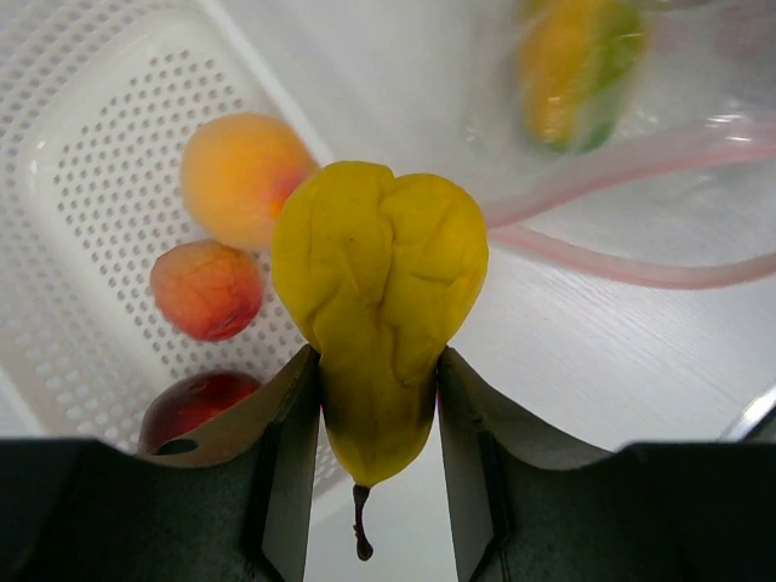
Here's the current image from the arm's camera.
(1) Would nudging the orange-yellow fruit @ [243, 170] rightward in the camera's view give it more room from the yellow wrinkled fruit @ [378, 279]?
(a) no (b) yes
Solution: a
(2) To focus on the orange-yellow fruit @ [243, 170] instead of the yellow wrinkled fruit @ [378, 279], should a photographer set the lens nearer or farther?
(a) farther (b) nearer
Solution: a
(3) Were the photo reflected across its vertical midline, where would the orange-yellow fruit @ [243, 170] end up, left or right?
(a) left (b) right
Solution: b
(4) Does the yellow wrinkled fruit @ [378, 279] fail to be nearer the lens than the orange-yellow fruit @ [243, 170]?
(a) no (b) yes
Solution: a
(5) Which way should the wrist shift in the image, left or right, to go from hovering above the yellow wrinkled fruit @ [378, 279] to hovering above the reddish fruit @ [206, 289]?
(a) left (b) right
Solution: a
